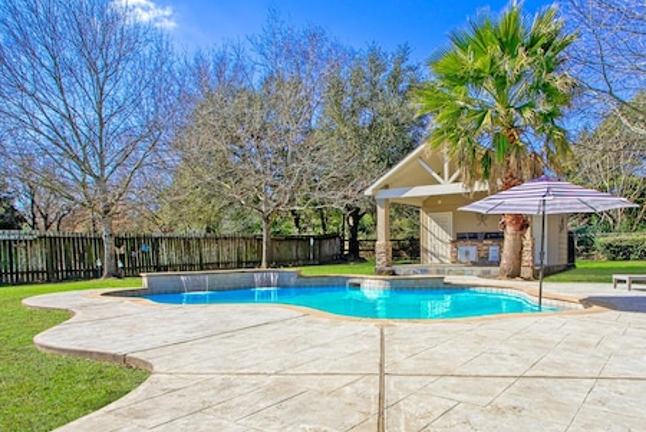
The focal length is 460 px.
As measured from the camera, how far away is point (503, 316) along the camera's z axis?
7.08m

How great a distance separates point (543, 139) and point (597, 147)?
17.8 ft

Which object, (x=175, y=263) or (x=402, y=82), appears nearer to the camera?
(x=175, y=263)

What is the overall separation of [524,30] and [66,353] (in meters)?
12.4

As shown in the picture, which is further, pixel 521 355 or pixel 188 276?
pixel 188 276

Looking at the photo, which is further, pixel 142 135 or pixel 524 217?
pixel 142 135

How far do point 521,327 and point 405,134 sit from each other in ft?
60.5

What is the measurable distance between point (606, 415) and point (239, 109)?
17634 millimetres

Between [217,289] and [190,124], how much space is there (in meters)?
7.43

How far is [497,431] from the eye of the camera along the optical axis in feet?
9.63

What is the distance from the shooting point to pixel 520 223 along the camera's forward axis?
13.1 metres

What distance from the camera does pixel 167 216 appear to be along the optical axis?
78.4 ft

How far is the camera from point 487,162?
13.2m

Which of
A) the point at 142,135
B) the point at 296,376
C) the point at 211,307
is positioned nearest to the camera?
the point at 296,376

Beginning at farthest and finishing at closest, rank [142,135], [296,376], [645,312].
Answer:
1. [142,135]
2. [645,312]
3. [296,376]

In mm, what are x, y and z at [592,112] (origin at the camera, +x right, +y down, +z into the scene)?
(8382, -3208, 13873)

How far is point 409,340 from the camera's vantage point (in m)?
5.64

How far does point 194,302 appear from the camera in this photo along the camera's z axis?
12285 millimetres

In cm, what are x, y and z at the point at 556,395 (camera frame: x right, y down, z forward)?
(190, 146, 356)

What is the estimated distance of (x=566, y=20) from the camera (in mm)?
12472

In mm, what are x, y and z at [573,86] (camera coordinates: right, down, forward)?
(6977, -3585, 12476)

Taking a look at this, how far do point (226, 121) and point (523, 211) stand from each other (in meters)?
13.8

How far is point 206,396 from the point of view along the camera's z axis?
3824mm
